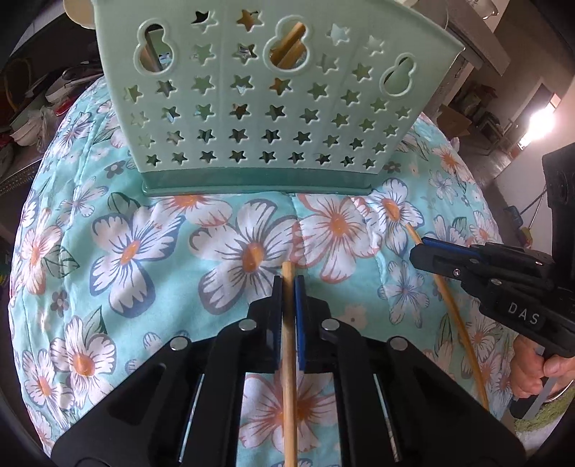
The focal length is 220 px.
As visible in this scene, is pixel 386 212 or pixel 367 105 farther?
pixel 386 212

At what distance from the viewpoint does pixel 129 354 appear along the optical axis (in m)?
0.083

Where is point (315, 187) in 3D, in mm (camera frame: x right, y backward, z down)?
(19, -158, -30)

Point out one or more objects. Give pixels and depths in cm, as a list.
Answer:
- wooden chopstick [289,377]: 9.7 cm
- mint-green utensil holder [252,108]: 9.9 cm
- floral cloth [126,252]: 10.8 cm

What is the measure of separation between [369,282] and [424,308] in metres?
0.054

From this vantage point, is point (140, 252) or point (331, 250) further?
point (331, 250)

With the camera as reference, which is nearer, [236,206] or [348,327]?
[348,327]

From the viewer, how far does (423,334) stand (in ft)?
0.409

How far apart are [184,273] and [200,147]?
0.073 m

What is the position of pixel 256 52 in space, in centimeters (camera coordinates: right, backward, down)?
(-1.4, -7.1, -7.5)

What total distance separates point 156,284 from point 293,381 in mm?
91

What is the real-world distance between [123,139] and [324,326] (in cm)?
20.9

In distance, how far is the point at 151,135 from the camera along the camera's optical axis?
99mm

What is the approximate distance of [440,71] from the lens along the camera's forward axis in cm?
7.6

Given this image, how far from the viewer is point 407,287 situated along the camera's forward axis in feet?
0.454

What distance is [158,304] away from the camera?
10.0cm

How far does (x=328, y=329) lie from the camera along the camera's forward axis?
0.075 m

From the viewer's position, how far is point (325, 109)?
10.5cm
